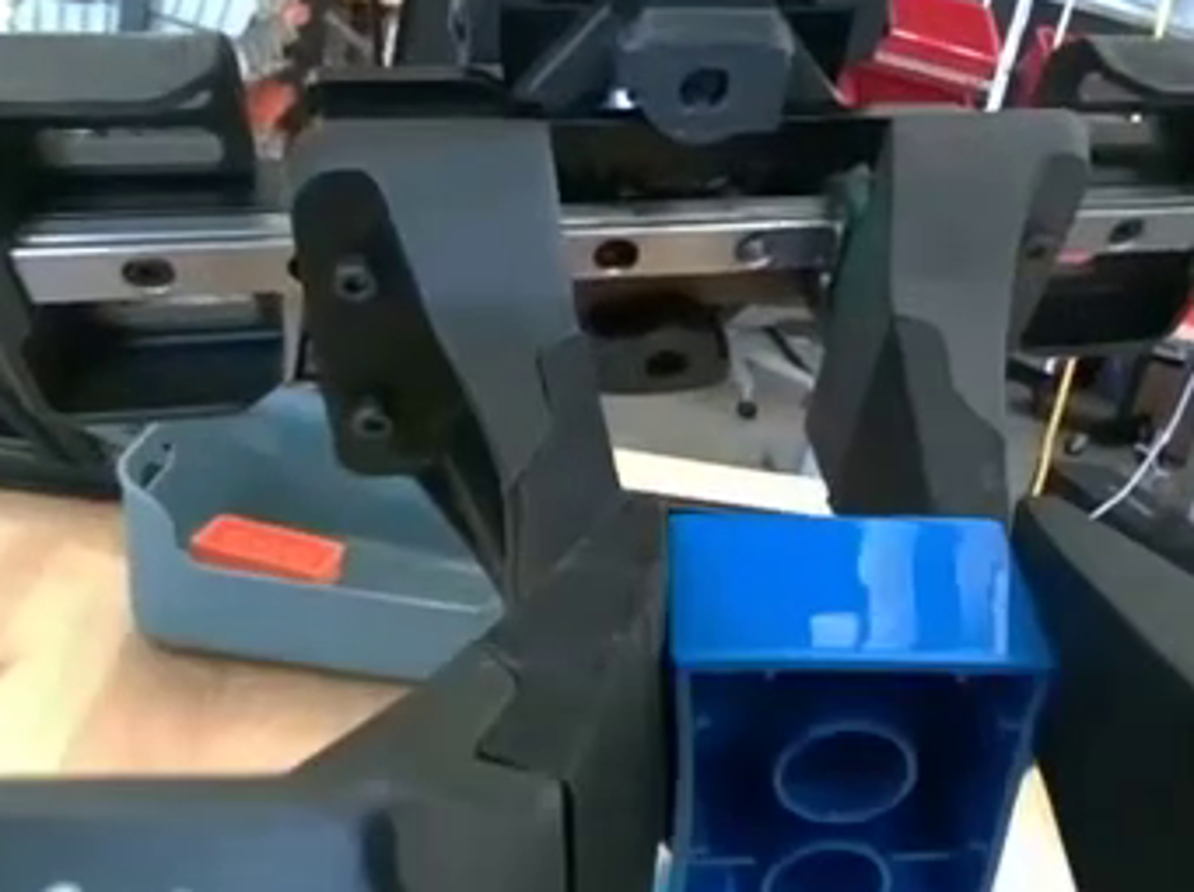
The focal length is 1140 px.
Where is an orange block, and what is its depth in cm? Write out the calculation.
Position in the image: (278, 540)
Edge pixels: (202, 535), (342, 569)
Size in the image = sqrt((342 - 202)^2 + (569 - 535)^2) = 144 px
Real size: about 6.7 cm
Distance = focal length * real size / size in the image = 1140 * 6.7 / 144 = 53.0 cm
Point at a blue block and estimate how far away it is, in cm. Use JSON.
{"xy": [859, 659], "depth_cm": 9.1}
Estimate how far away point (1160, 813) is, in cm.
7.3
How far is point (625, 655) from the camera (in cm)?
7.4
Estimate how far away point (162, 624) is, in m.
0.477
